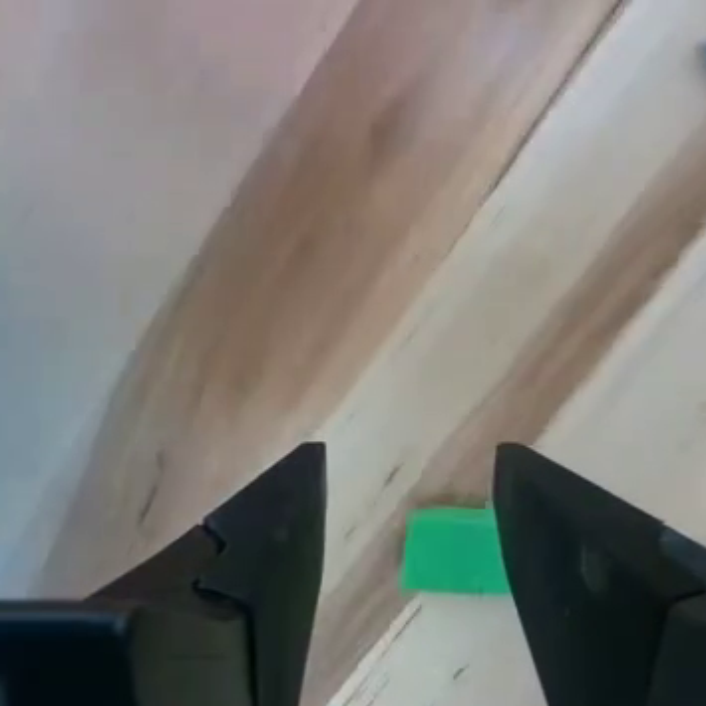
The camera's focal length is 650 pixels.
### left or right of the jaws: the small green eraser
Confirmed: right.

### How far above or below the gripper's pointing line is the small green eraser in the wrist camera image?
Approximately 4 centimetres down.

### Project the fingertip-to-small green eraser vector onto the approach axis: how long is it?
3 centimetres from the fingertips.

